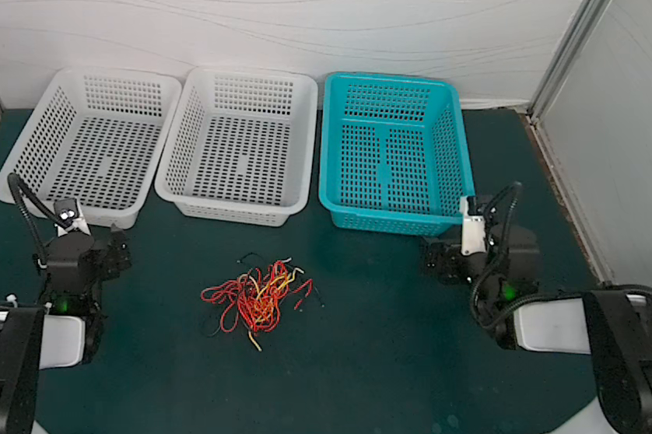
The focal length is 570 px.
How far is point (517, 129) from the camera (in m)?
1.247
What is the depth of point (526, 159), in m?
1.195
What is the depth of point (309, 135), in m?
1.065
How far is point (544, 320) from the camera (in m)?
0.659
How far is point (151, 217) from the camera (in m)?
1.063
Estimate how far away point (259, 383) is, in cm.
88.2
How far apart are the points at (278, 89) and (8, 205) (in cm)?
56.5
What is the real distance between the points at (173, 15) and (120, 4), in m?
0.099
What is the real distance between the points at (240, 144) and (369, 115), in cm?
34.5
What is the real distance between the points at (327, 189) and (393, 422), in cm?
37.5
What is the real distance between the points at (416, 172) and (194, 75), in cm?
49.3
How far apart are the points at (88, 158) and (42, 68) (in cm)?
21.5
